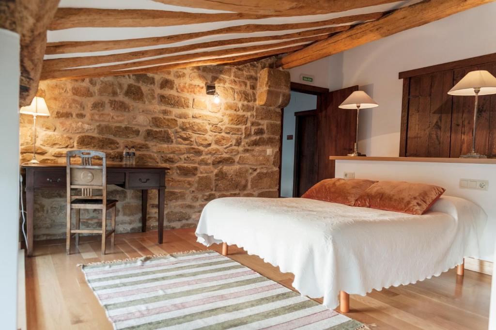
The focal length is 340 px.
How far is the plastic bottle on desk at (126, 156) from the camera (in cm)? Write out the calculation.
Endpoints: (126, 146), (126, 164)
Actual span: about 21.6 cm
Span in pixels = 164 - 146 = 18 px
Depth = focal length * actual span / span in pixels = 340 * 21.6 / 18 = 408.0 cm
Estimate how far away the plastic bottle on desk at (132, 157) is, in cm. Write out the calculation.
Endpoints: (132, 146), (132, 165)
Actual span: about 21.3 cm
Span in pixels = 165 - 146 = 19 px
Depth = focal length * actual span / span in pixels = 340 * 21.3 / 19 = 381.2 cm
